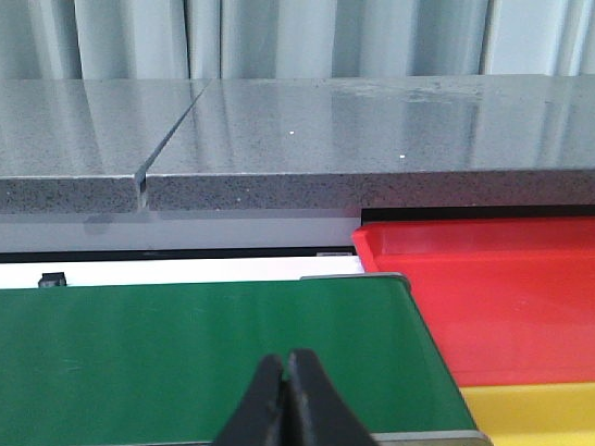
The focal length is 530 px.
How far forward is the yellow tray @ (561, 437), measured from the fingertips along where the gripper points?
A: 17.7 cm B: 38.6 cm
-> A
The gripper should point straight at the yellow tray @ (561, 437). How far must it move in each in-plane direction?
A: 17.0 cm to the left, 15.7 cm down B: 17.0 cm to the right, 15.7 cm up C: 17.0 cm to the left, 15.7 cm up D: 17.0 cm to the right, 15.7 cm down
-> D
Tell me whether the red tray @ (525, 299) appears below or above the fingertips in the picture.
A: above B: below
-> A
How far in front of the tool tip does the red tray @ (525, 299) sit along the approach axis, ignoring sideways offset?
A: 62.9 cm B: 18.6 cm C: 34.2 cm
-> C
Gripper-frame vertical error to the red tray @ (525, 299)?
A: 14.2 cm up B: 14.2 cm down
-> B
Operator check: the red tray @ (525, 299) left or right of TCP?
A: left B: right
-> B
